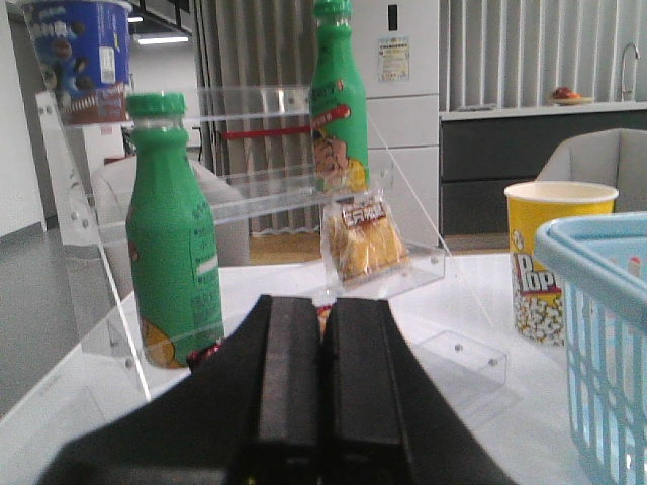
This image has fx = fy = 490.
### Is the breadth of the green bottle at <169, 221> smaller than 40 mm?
nope

